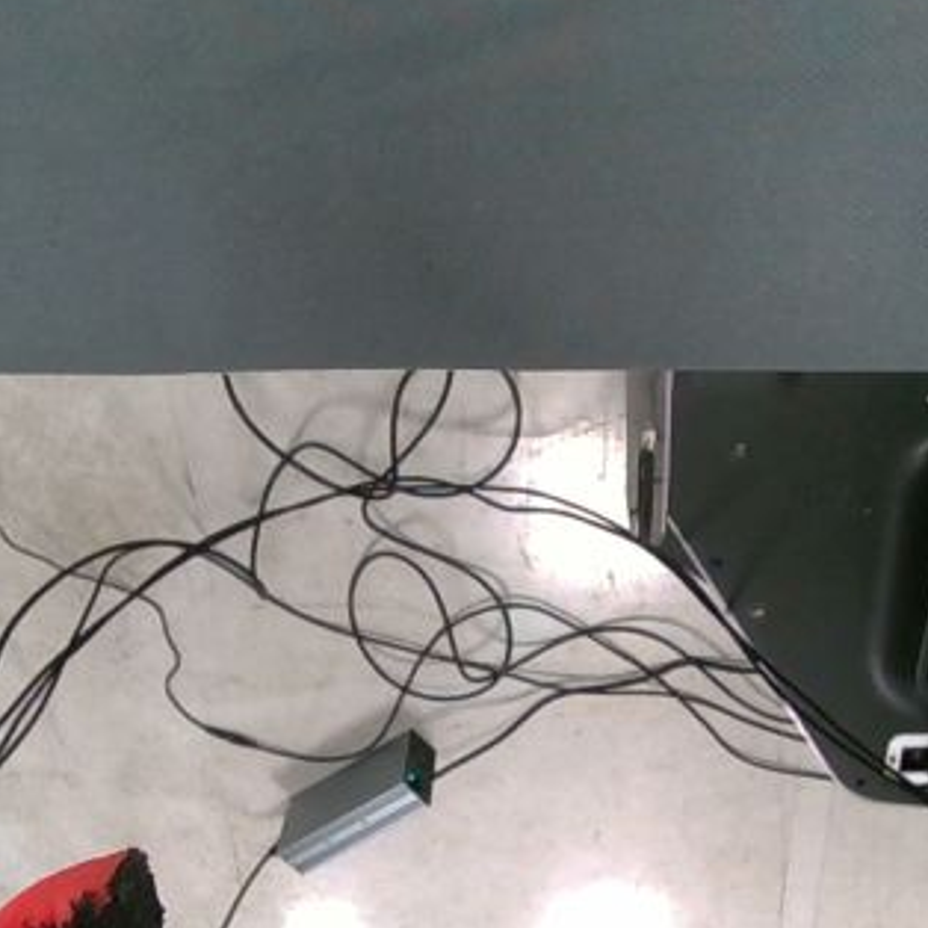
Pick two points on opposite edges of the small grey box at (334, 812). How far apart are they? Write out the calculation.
Actual size: about 21.9 cm
Edge pixels: (279, 843), (434, 757)
Size in the image = sqrt((434 - 279)^2 + (843 - 757)^2) = 177 px
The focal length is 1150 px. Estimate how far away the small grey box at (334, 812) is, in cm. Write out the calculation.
Depth = focal length * actual size / size in the image = 1150 * 21.9 / 177 = 142.3 cm
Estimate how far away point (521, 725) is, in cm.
142.2
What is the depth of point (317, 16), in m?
0.183
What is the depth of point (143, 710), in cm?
141.6
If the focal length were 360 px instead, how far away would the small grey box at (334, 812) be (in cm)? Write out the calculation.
Depth = focal length * actual size / size in the image = 360 * 21.9 / 177 = 44.5 cm
